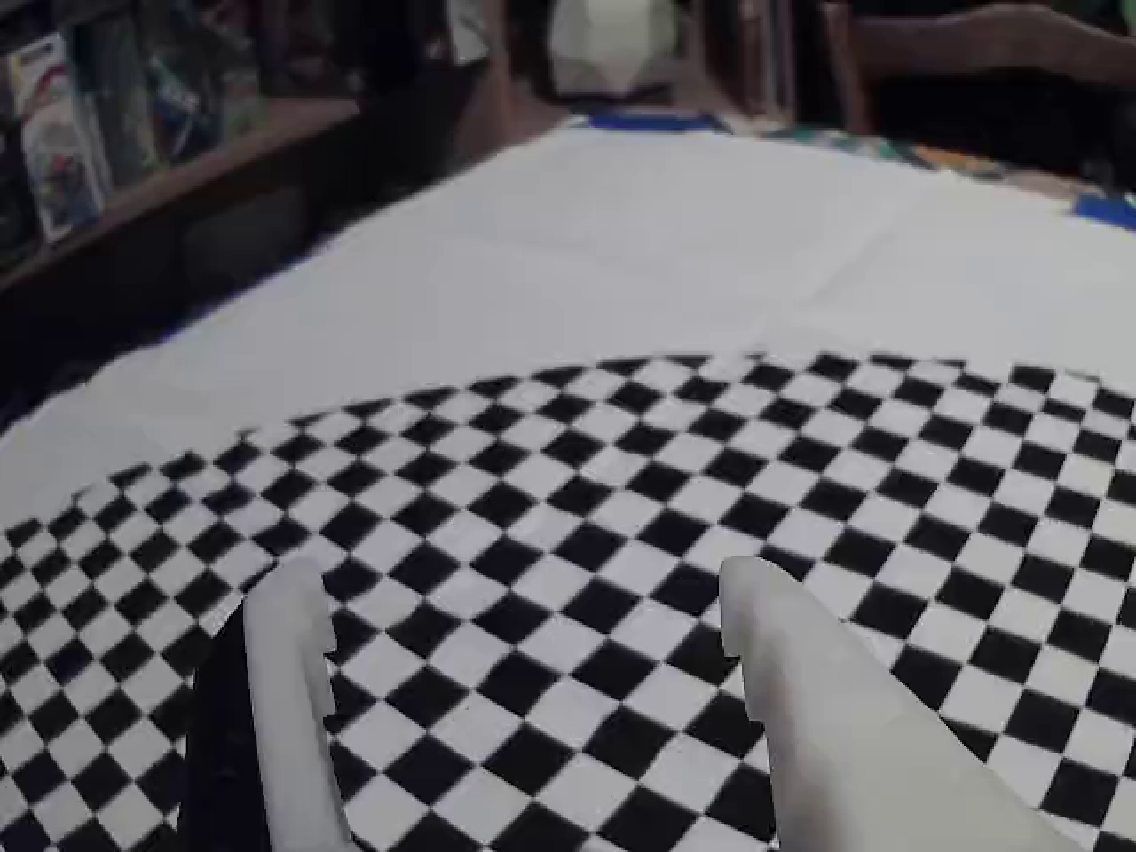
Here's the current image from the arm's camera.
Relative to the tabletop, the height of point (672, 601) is 0.000 m.
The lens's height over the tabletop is 0.215 m.
